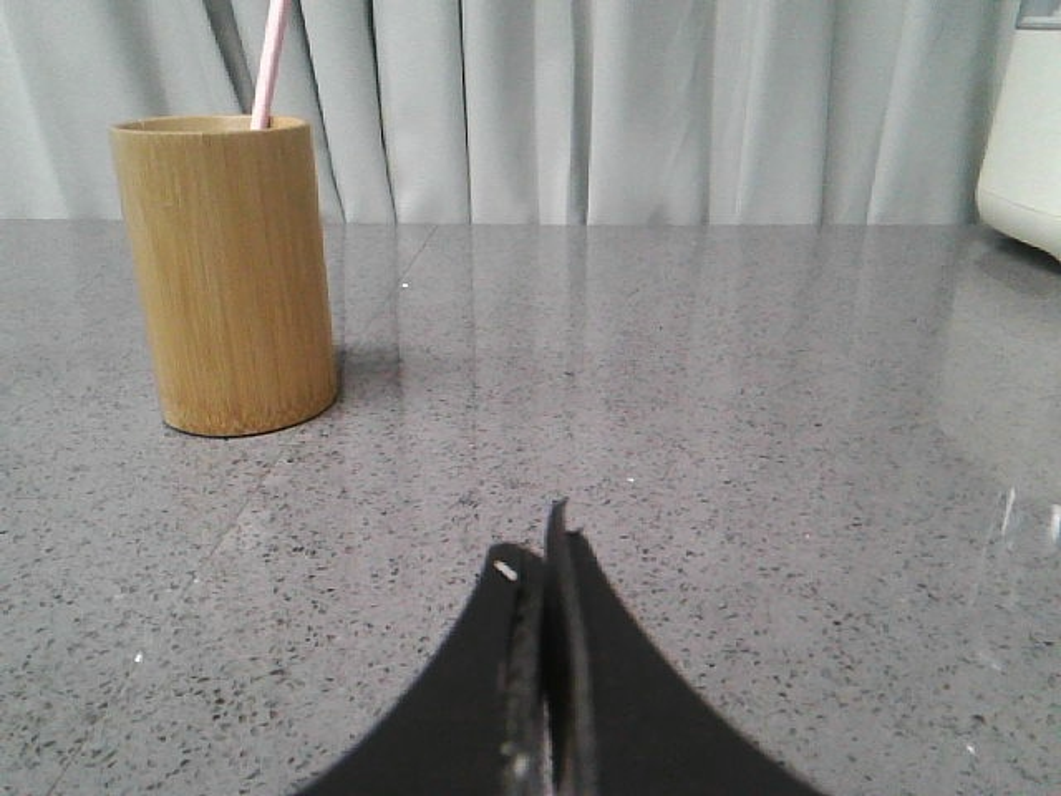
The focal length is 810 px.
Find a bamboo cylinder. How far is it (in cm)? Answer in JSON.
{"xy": [229, 274], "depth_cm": 33.6}
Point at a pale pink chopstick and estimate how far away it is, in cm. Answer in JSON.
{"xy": [267, 63], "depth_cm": 38.1}
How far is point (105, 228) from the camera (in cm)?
75.1
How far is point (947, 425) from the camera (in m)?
0.37
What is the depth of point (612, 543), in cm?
28.8
